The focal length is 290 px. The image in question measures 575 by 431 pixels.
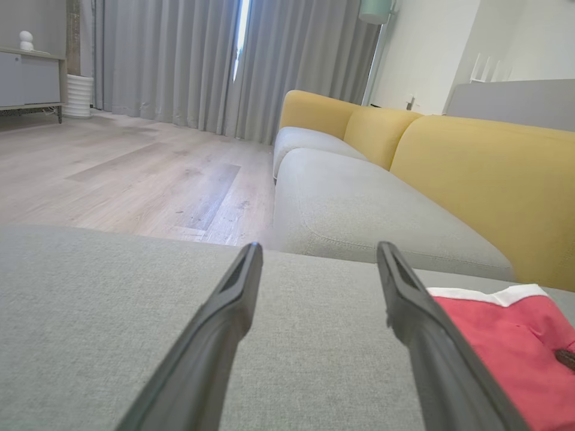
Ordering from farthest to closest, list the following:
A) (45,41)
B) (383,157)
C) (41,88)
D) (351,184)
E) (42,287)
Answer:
(45,41) → (41,88) → (383,157) → (351,184) → (42,287)

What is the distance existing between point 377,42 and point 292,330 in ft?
12.317

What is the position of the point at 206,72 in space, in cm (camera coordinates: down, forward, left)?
(-153.6, 330.2, 86.4)

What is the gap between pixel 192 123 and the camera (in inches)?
136.92

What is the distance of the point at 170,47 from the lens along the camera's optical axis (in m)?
3.209

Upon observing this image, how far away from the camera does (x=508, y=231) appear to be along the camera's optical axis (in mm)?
732

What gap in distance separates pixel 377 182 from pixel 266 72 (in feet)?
9.084

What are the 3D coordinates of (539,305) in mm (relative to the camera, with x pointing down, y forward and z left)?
(88, 256, -247)

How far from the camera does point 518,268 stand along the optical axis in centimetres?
68.0

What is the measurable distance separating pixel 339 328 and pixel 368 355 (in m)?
0.037

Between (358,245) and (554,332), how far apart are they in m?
0.372

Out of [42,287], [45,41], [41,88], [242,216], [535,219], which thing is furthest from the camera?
[45,41]

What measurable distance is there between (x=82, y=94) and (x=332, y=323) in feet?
10.412

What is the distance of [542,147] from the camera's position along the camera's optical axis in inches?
27.89

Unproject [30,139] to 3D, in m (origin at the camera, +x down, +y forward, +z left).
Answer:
(-0.466, 1.907, 1.567)

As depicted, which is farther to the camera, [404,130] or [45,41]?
[45,41]

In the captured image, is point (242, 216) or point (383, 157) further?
point (383, 157)

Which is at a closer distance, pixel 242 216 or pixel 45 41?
pixel 242 216

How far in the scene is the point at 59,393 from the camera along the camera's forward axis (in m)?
0.180

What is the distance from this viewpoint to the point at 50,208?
3.787 feet

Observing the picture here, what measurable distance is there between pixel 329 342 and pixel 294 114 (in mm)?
2653

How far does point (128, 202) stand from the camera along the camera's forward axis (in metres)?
1.343

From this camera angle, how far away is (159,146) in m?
2.381
